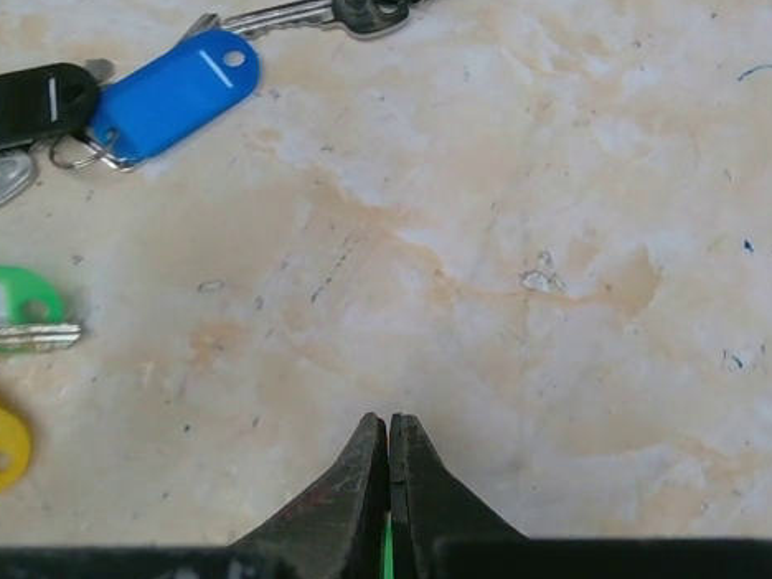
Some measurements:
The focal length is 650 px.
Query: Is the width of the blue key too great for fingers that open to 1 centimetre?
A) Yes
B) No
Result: A) Yes
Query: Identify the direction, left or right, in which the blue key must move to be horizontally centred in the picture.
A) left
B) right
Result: B) right
